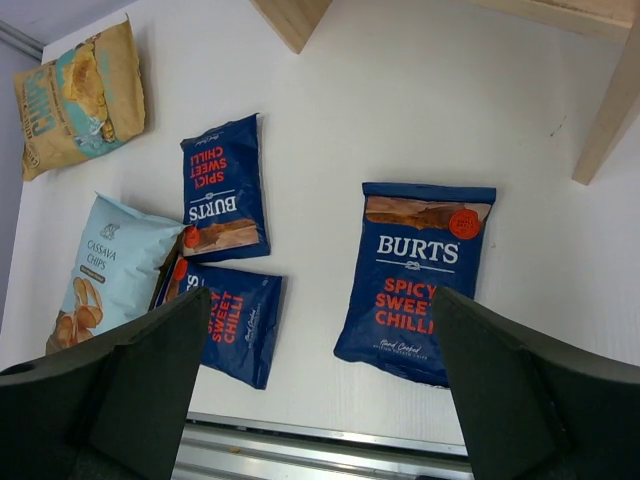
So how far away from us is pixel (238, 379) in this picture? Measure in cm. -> Roughly 48.2 centimetres.
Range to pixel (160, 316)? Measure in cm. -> About 11.0 centimetres.
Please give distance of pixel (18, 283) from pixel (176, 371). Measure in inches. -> ~31.9 inches
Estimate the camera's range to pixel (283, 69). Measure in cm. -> Somewhere near 53.5 centimetres.
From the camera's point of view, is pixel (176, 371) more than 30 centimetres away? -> no
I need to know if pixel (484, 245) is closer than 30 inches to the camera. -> yes
